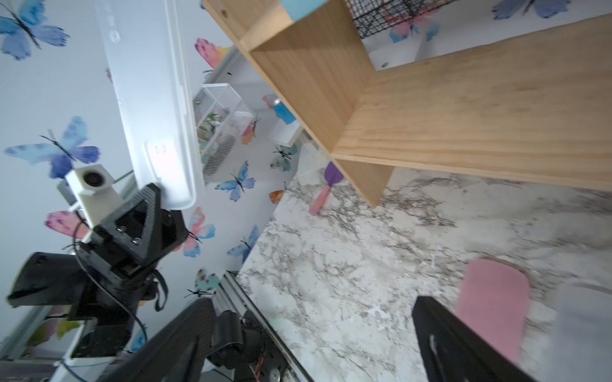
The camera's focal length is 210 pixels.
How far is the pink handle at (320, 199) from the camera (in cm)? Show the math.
Actual size ≈ 10.4 cm
Edges: (311, 215), (328, 185)
Apparent size = √((328 − 311)² + (215 − 185)²) = 34 px
Depth = focal length × actual size / apparent size = 210 × 10.4 / 34 = 64.2 cm
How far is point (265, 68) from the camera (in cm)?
29.8
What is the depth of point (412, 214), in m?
0.47
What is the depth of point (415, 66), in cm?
37.6
